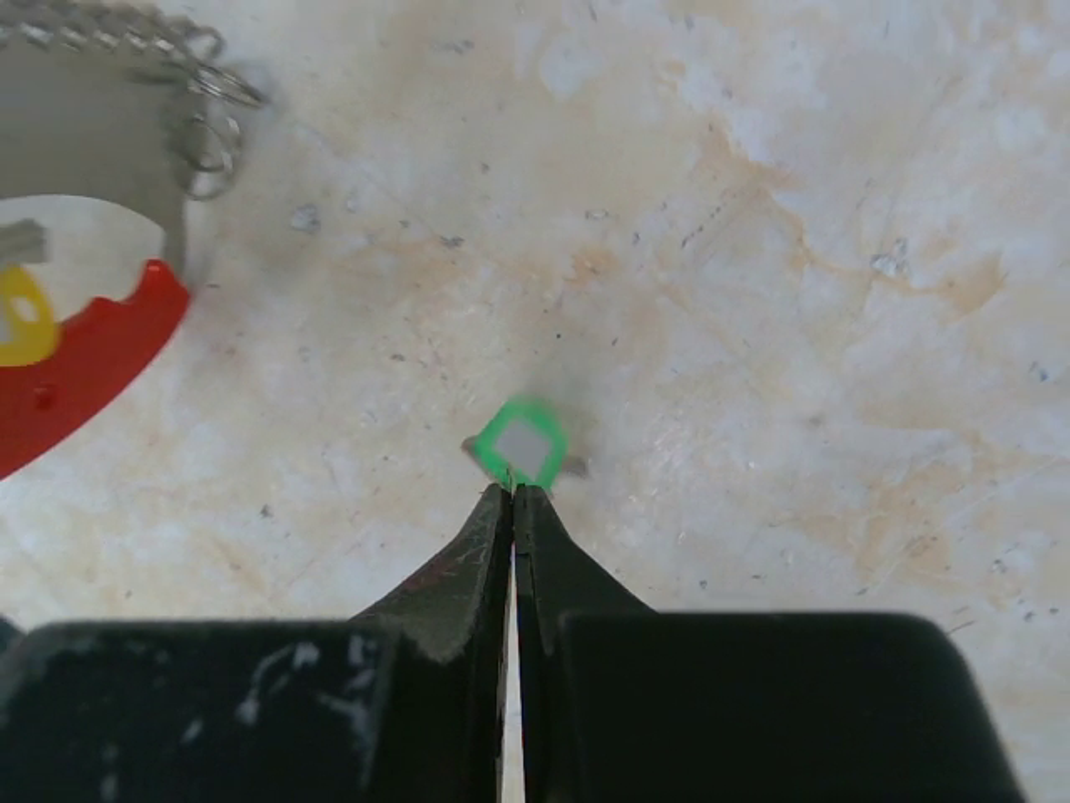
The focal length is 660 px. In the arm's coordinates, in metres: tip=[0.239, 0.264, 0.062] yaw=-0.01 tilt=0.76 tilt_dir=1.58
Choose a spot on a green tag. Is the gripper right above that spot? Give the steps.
Green tag: pixel (522, 447)
Going straight down, the gripper lands at: (521, 456)
Offset right in the image ≈ 0.001 m
Offset up in the image ≈ 0.003 m
Image right, in the arm's axes = (cos(yaw), sin(yaw)) = (cos(-0.01), sin(-0.01)) = (1.000, -0.010)
Image up, in the arm's axes = (-sin(yaw), cos(yaw)) = (0.010, 1.000)
Move = offset right * image right + offset up * image up = 0.001 * (1.000, -0.010) + 0.003 * (0.010, 1.000) = (0.001, 0.003) m
Target = tip + move = (0.239, 0.264) + (0.001, 0.003) = (0.240, 0.267) m
Length of the move = sqrt(0.001^2 + 0.003^2) = 0.003 m
Lined up (within 0.02 m)? 0.003 < 0.02, so yes
